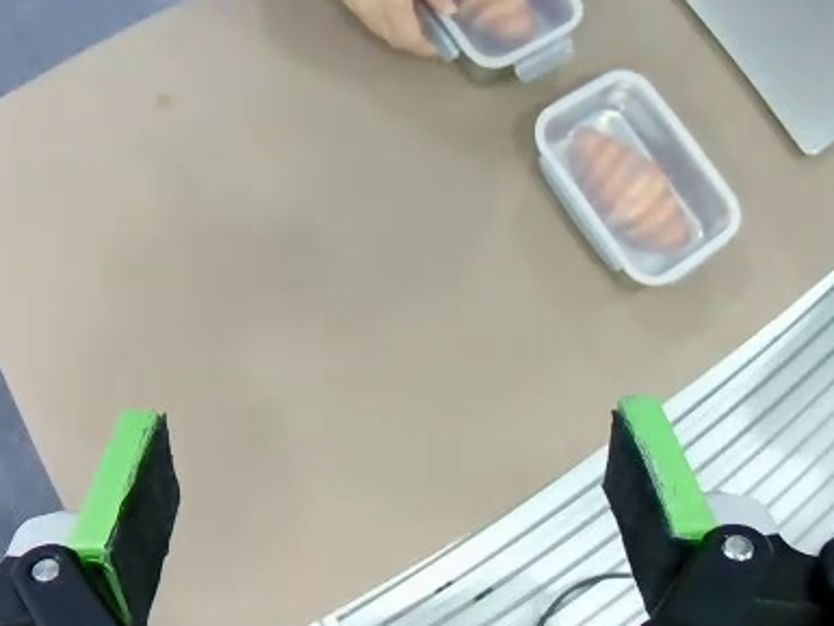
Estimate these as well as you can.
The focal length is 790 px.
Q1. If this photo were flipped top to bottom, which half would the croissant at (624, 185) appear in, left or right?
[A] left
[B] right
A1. [B]

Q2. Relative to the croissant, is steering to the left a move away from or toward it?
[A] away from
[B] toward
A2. [A]

